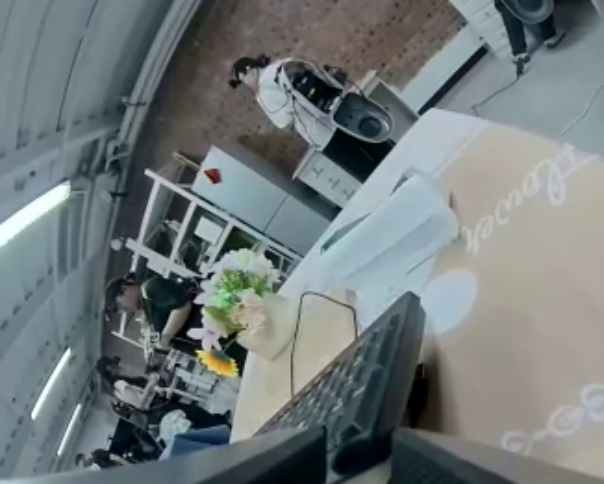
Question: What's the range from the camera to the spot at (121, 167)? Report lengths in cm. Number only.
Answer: 333.9

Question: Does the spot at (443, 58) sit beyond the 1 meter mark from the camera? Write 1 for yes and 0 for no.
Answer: 1

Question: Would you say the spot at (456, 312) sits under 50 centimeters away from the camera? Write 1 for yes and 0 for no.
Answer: 1

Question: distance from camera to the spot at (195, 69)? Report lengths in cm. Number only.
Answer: 284.6

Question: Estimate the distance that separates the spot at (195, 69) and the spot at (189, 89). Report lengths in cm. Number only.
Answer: 22.3

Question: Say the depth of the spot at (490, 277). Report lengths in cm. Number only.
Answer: 18.4

